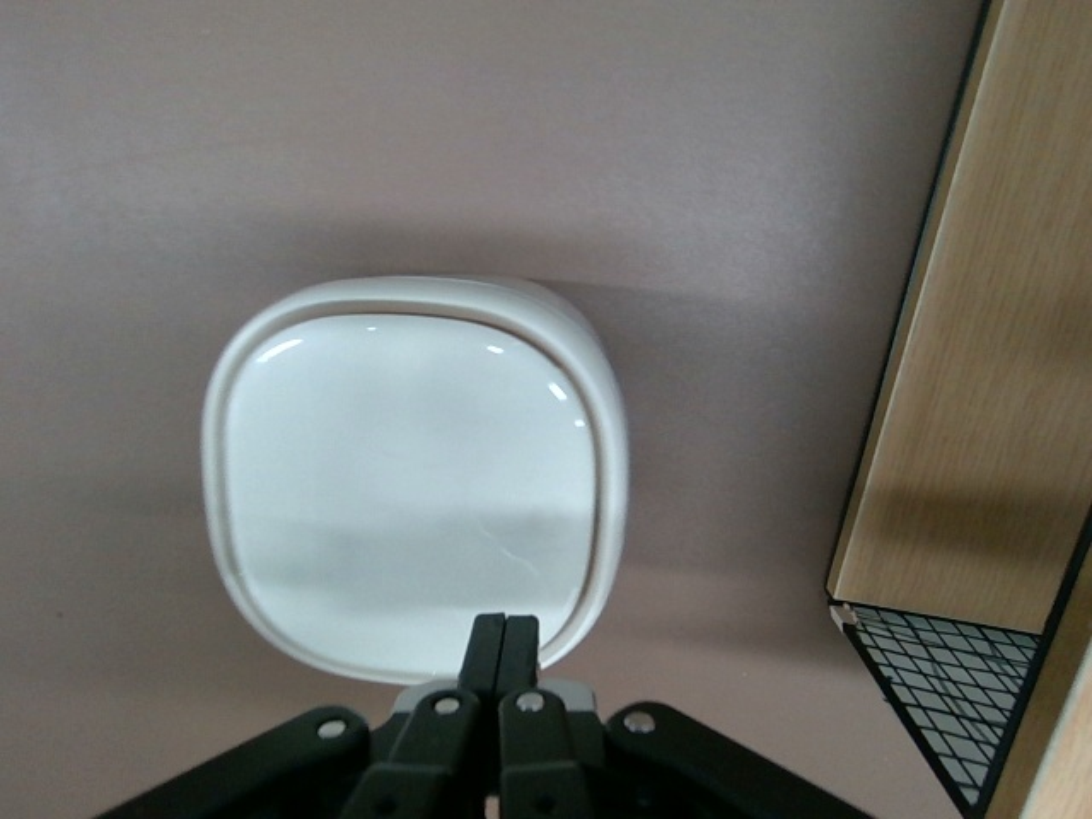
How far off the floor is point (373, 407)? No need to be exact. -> 13 cm
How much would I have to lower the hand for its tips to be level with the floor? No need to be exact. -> 18 cm
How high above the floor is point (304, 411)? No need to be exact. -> 13 cm
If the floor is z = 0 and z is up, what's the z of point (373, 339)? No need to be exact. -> 13 cm
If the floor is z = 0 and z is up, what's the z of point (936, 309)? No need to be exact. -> 2 cm
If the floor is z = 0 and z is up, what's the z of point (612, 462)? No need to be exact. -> 13 cm
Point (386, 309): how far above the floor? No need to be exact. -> 13 cm
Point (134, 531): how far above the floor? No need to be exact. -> 0 cm
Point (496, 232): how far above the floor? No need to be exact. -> 0 cm
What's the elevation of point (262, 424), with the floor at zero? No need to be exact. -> 13 cm
